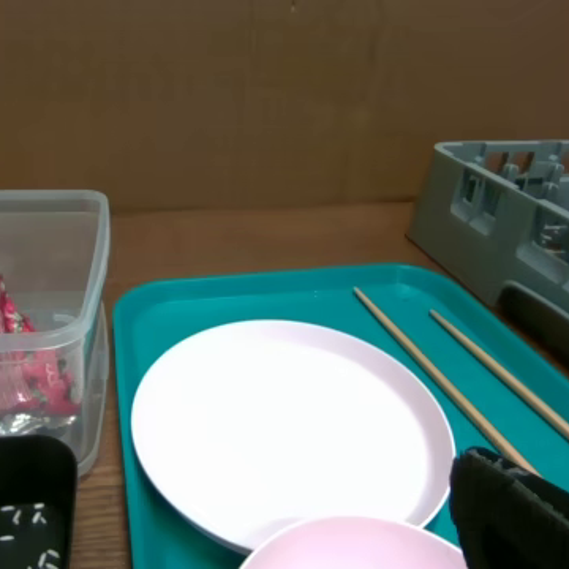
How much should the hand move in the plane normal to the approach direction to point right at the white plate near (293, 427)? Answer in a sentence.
Go 5.3 centimeters to the right and 14.5 centimeters down.
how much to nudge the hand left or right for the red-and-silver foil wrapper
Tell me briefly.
8.4 centimeters to the left, more or less.
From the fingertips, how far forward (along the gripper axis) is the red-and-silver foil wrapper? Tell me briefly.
The red-and-silver foil wrapper: 12.3 centimeters.
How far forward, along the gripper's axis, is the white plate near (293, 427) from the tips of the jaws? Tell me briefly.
Approximately 17.6 centimeters.
